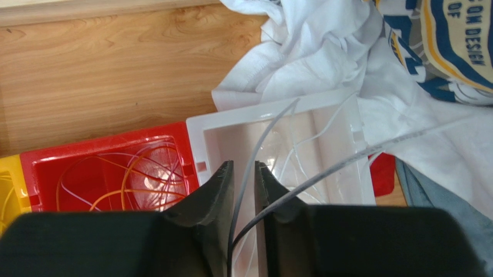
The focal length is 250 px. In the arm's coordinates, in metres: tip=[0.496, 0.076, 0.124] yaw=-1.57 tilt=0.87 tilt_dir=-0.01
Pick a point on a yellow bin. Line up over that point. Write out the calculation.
Yellow bin: at (12, 170)
Where the gripper would land: (243, 153)
Error right in the picture ≈ -0.165 m
Error up in the picture ≈ -0.006 m
Picture right, in the arm's axes = (cos(yaw), sin(yaw)) = (cos(-1.57), sin(-1.57)) = (0.001, -1.000)
Picture up, in the arm's axes = (-sin(yaw), cos(yaw)) = (1.000, 0.001)
Move = error right × picture right + error up × picture up = -0.165 × (0.001, -1.000) + (-0.006) × (1.000, 0.001) = (-0.006, 0.165) m
Goal = tip + move = (0.496, 0.076) + (-0.006, 0.165) = (0.490, 0.241) m
Length of the move = √((-0.006)² + 0.165²) = 0.165 m
Lined up before the move (within 0.02 m)? 0.165 ≥ 0.02, so no
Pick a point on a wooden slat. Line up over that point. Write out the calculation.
Wooden slat: at (21, 12)
Where the gripper would land: (243, 153)
Error right in the picture ≈ -0.201 m
Error up in the picture ≈ 0.132 m
Picture right, in the arm's axes = (cos(yaw), sin(yaw)) = (cos(-1.57), sin(-1.57)) = (0.001, -1.000)
Picture up, in the arm's axes = (-sin(yaw), cos(yaw)) = (1.000, 0.001)
Move = error right × picture right + error up × picture up = -0.201 × (0.001, -1.000) + 0.132 × (1.000, 0.001) = (0.132, 0.201) m
Goal = tip + move = (0.496, 0.076) + (0.132, 0.201) = (0.628, 0.277) m
Length of the move = √(0.132² + 0.201²) = 0.240 m
Lined up before the move (within 0.02 m)? 0.240 ≥ 0.02, so no
